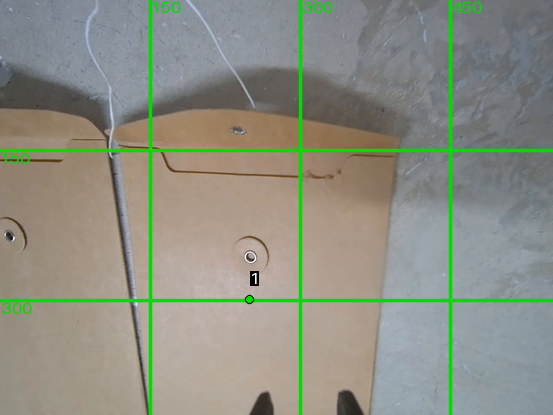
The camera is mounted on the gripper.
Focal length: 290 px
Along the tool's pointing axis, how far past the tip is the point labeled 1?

~0.103 m

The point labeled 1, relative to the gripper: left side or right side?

left

